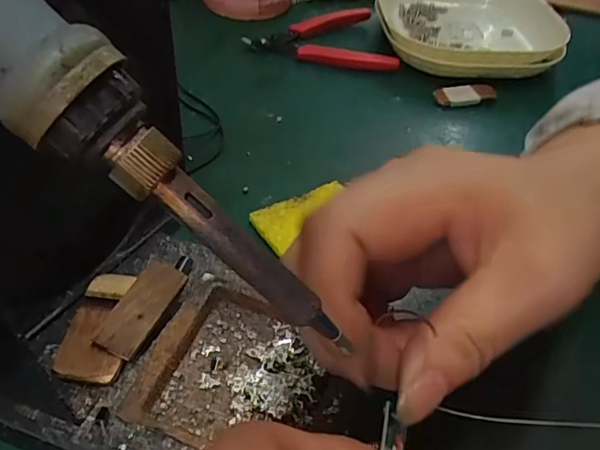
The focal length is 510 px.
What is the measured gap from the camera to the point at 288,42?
1.298ft

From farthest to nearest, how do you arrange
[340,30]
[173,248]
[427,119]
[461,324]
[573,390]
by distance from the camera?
[340,30] > [427,119] > [173,248] > [573,390] > [461,324]

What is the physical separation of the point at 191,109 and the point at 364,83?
4.96 inches

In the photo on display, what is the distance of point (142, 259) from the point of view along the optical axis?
0.754 feet

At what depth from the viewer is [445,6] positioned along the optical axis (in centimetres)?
44.7

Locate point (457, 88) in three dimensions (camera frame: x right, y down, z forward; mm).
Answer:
(112, -98, 364)

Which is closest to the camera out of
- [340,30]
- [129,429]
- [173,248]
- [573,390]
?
[129,429]

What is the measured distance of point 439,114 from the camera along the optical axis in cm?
35.5

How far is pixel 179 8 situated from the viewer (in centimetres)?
43.1

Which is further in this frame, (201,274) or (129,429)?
(201,274)

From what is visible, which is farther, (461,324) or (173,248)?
(173,248)

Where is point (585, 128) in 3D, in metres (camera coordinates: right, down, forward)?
(0.120, -0.041, 0.215)

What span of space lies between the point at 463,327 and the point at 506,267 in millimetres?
22

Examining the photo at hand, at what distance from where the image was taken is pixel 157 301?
7.85 inches

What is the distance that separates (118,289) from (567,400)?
0.605 ft

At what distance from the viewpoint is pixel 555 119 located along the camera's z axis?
23.4cm

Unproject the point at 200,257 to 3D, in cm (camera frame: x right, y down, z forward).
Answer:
(-4.5, 1.5, 23.3)

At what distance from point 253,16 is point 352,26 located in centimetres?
8.5

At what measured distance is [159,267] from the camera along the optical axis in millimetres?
208

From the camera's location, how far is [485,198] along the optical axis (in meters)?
0.145

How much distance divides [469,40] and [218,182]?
9.95 inches

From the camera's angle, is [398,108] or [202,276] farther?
[398,108]

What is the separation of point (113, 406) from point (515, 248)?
145mm
